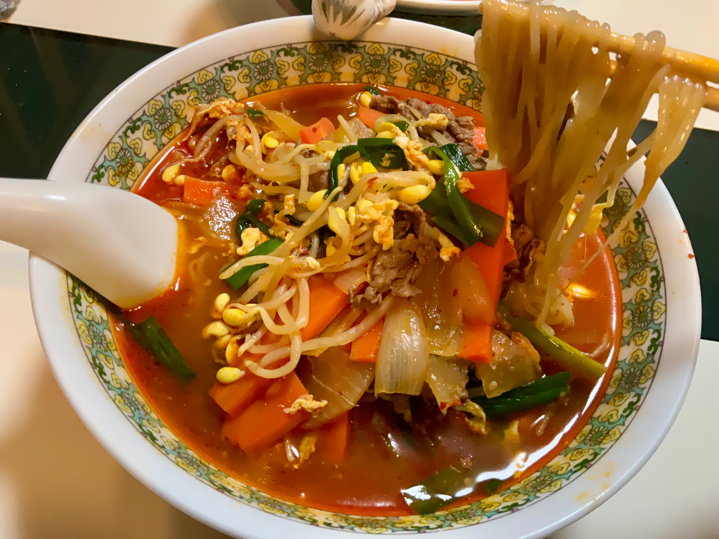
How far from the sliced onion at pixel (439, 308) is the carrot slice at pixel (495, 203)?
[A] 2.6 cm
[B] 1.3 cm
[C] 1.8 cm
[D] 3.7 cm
[D]
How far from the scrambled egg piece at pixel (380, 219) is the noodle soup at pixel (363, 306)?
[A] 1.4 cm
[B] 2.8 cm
[B]
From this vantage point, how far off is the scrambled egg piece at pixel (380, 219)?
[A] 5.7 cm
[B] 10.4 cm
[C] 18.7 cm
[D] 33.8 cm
[C]
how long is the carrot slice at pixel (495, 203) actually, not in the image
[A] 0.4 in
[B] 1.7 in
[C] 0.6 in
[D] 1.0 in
[B]
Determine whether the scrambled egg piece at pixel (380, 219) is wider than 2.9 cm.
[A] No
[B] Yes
[A]
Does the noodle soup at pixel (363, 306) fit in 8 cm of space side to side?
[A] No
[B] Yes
[A]
